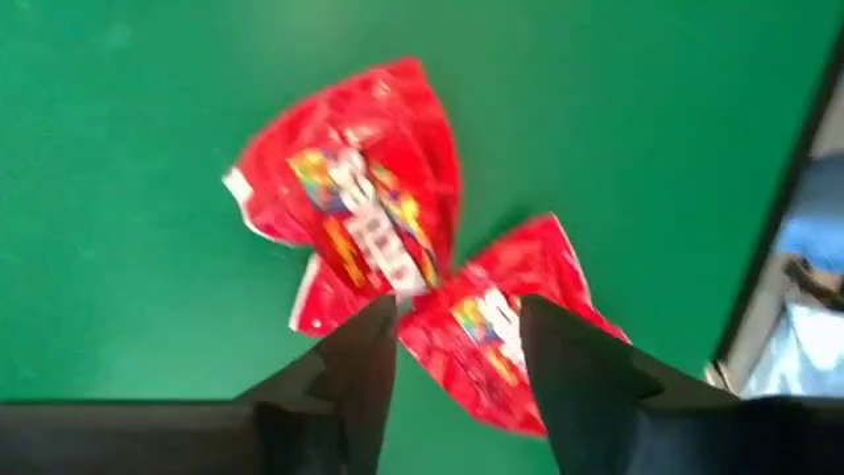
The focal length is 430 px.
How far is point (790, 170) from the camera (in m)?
0.20
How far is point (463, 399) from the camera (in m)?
0.16
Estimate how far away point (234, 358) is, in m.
0.14
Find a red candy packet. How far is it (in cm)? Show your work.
Position in the image: (340, 180)
Endpoints: (311, 97), (404, 296)
Size in pixels = sqrt((404 - 311)^2 + (296 - 97)^2) = 220 px
Physical size ≈ 6.4 cm
Distance from the camera = focal length * physical size / size in pixels = 430 * 6.4 / 220 = 12.5 cm
